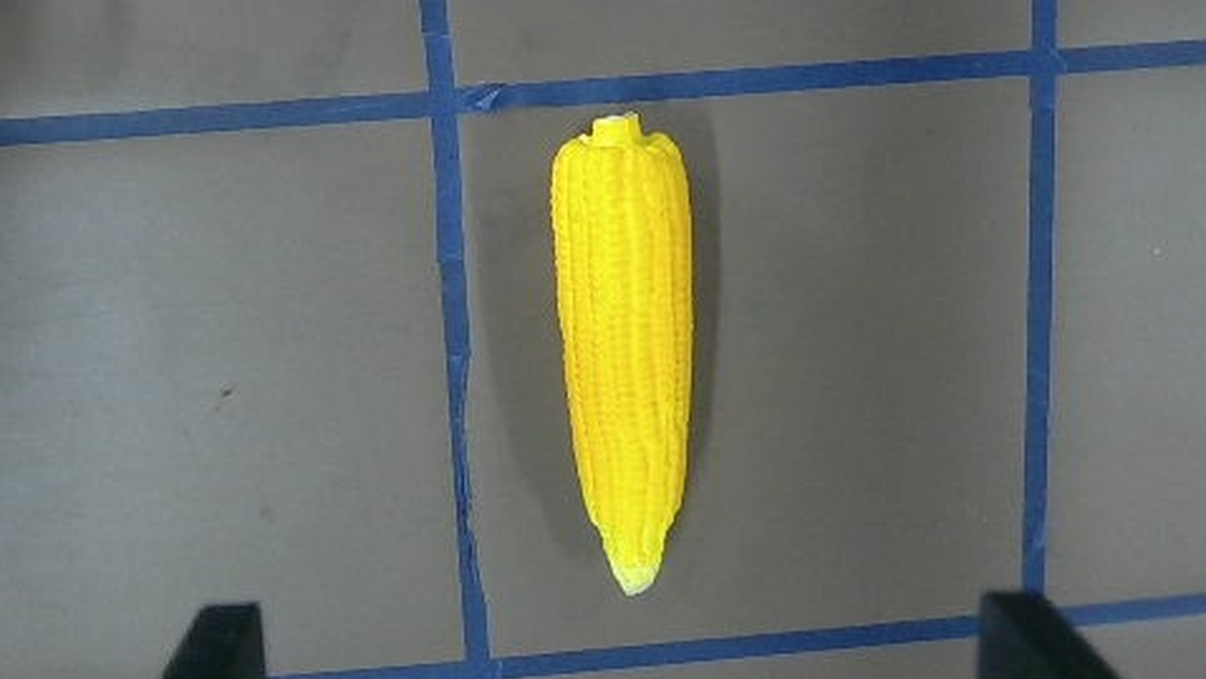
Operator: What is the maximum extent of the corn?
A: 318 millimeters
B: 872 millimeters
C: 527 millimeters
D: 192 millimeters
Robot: D
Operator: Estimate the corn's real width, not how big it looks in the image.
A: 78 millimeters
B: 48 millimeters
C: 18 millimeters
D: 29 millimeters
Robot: B
